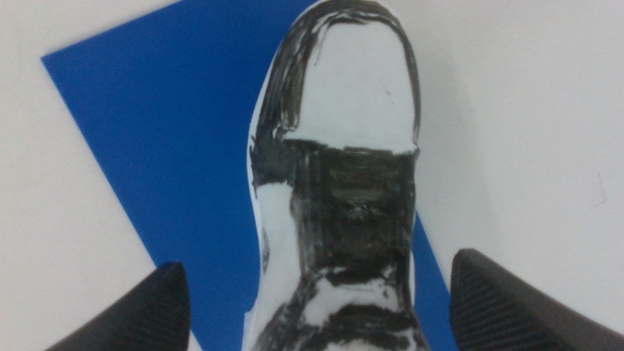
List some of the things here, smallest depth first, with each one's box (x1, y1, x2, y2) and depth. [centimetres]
1. black and white shoe: [243, 0, 428, 351]; 11.3 cm
2. blue sheet: [43, 0, 455, 350]; 14.9 cm

